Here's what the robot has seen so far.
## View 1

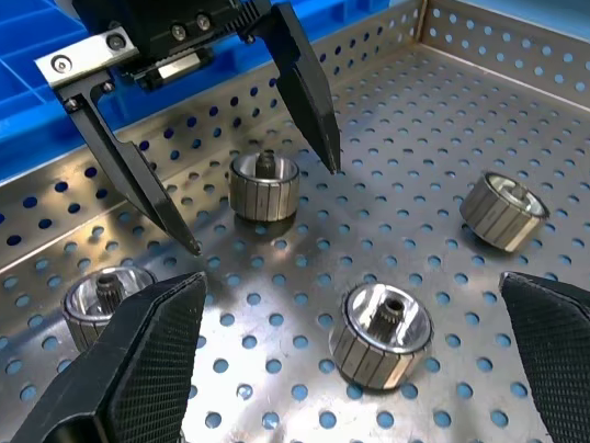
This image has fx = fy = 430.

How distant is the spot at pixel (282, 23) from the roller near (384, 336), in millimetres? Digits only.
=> 139
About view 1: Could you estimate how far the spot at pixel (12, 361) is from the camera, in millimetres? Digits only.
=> 173
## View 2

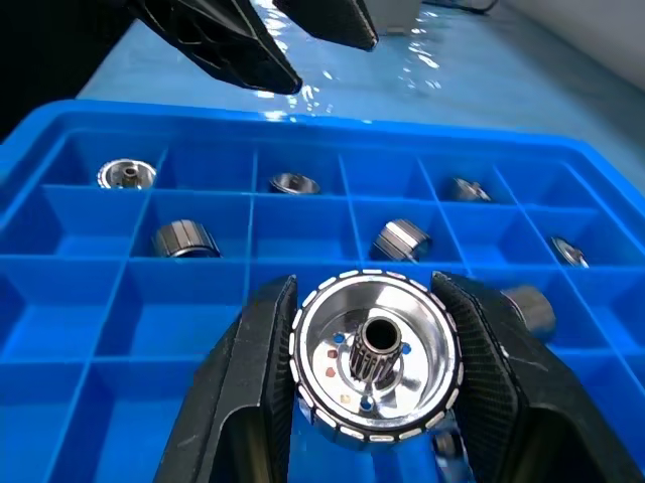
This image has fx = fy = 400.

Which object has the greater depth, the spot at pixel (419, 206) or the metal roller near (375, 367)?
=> spot at pixel (419, 206)
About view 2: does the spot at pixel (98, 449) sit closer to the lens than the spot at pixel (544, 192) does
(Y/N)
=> Y
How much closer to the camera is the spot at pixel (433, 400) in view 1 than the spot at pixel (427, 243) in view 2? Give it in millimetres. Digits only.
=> 57
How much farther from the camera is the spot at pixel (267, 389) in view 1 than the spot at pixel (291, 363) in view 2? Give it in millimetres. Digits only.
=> 85
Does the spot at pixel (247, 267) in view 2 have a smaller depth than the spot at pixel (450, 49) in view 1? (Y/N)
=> Y
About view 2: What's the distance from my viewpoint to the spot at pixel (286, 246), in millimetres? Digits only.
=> 233
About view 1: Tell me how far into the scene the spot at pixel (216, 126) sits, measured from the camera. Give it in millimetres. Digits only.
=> 261
